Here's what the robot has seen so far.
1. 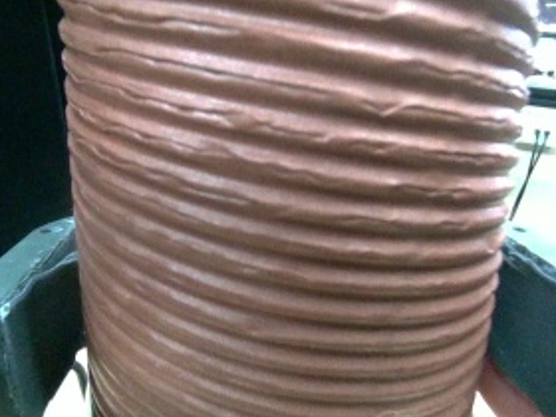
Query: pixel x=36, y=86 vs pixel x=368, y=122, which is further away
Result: pixel x=36, y=86
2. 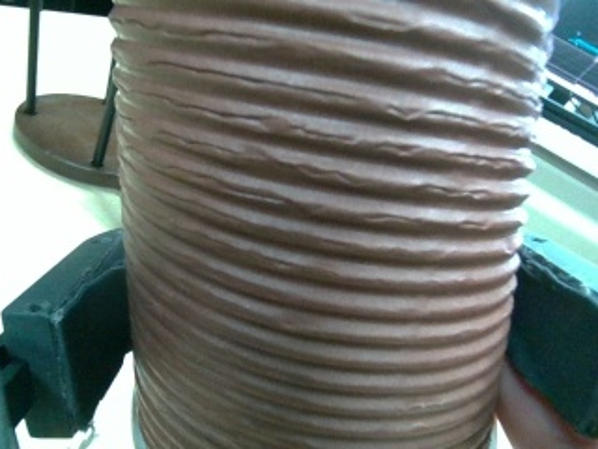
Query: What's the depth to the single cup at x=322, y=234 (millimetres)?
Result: about 53 millimeters
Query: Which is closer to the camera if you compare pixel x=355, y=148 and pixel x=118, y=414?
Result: pixel x=355, y=148
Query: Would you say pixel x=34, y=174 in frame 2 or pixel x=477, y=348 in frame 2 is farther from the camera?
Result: pixel x=34, y=174 in frame 2
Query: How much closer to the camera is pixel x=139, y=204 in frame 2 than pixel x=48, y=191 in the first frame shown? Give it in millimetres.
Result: 1057 millimeters
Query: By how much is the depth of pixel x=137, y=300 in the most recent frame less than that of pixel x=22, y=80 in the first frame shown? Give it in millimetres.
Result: 930 millimeters
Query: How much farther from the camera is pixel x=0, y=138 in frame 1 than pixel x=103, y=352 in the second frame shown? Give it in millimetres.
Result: 893 millimeters
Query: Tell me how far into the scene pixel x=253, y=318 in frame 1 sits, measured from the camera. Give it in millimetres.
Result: about 58 millimeters
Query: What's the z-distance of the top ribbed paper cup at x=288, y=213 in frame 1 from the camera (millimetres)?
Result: about 54 millimeters
